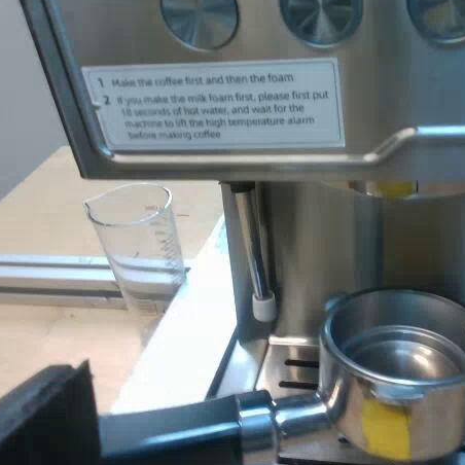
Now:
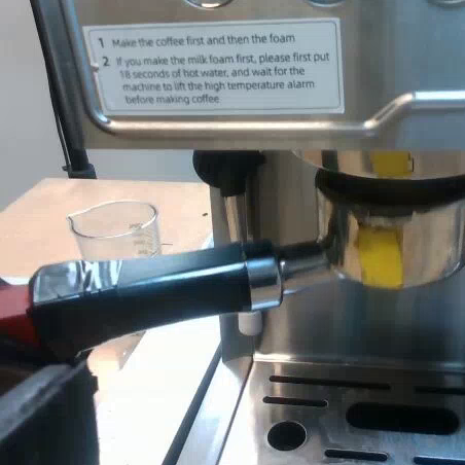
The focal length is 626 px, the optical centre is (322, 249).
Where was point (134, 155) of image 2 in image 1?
hidden
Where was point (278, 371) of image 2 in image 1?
[294, 355]
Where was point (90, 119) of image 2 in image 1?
[95, 153]
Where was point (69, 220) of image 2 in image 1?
[85, 206]
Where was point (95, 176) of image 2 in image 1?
hidden
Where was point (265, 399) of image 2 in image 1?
[282, 384]
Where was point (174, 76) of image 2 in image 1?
[175, 114]
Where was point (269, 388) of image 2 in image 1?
[285, 372]
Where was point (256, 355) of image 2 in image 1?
[272, 338]
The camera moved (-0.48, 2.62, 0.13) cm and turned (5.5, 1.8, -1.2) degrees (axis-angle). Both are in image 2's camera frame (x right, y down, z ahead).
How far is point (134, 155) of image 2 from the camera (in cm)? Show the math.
Same point in image 1: hidden, so can't triangulate
Estimated depth ≈ 104.6 cm
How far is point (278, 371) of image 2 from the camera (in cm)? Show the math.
Same point in image 1: (294, 355)
Lens distortion: small
Corrected for the turn = (294, 355) rotated by (-5.5, -1.8, 1.2) degrees = (271, 417)
Disparity in y = 417 - 371 = 46 px
Pixels from centre = 417 - 249 = 168 px
Depth = (focal length * move down - pixels from centre * move ahead) / disparity = (626 * 2.62 - 168 * 0.13) / 46 = (1640.12 - 21.84) / 46 = 1618.28 / 46 = 35.2 cm
